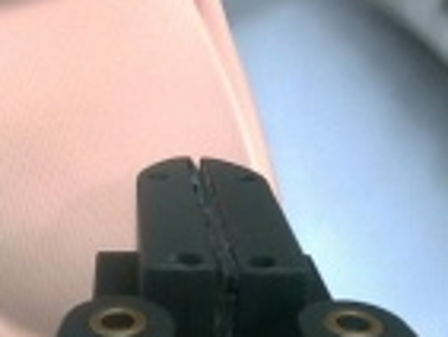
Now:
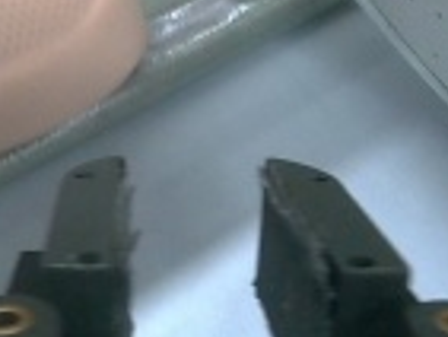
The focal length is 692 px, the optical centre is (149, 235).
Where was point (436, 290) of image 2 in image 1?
[328, 86]
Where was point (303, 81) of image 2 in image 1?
out of view
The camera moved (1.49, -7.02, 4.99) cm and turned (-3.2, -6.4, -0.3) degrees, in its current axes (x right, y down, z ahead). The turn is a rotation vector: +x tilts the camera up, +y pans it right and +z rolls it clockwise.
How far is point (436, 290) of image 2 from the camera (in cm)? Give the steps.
Match in image 1: (328, 86)
Lens distortion: small
Corrected for the turn = (328, 86) rotated by (3.2, 6.4, 0.3) degrees = (417, 40)
Parallax in y = 40 - 290 = -250 px
Pixels from centre = 40 - 235 = -195 px
Depth = (focal length * move down - pixels from centre * move ahead) / parallax = (692 * (-7.02) - (-195) * 4.99) / (-250) = (-4857.84 - (-973.05)) / (-250) = -3884.79 / (-250) = 15.5 cm
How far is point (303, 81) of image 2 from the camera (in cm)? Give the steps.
Match in image 1: out of view, so can't triangulate
Depth: about 18.3 cm
